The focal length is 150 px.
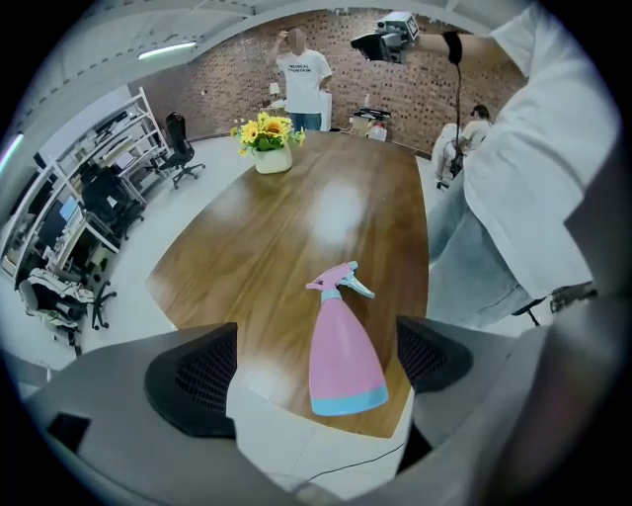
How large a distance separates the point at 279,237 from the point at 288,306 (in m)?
0.144

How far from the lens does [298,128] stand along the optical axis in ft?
4.455

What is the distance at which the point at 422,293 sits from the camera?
23.1 cm

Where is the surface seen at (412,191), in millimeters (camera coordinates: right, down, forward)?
(287, -179, 390)

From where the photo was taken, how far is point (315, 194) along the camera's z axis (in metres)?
0.382

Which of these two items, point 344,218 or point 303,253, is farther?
point 344,218

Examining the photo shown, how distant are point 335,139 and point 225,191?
0.542 meters

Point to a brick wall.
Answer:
(416, 89)

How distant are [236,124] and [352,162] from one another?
4028mm

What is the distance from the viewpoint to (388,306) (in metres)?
0.223

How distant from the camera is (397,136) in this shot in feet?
6.976

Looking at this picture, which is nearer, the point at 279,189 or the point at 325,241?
the point at 325,241

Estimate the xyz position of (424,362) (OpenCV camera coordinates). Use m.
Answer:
(0.060, 0.063, 0.061)

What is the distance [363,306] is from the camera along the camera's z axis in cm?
22.6

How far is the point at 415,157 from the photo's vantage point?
52.5 cm

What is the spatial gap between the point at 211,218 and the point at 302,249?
0.271 metres

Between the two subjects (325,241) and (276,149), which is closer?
(325,241)

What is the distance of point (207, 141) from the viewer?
9.560ft
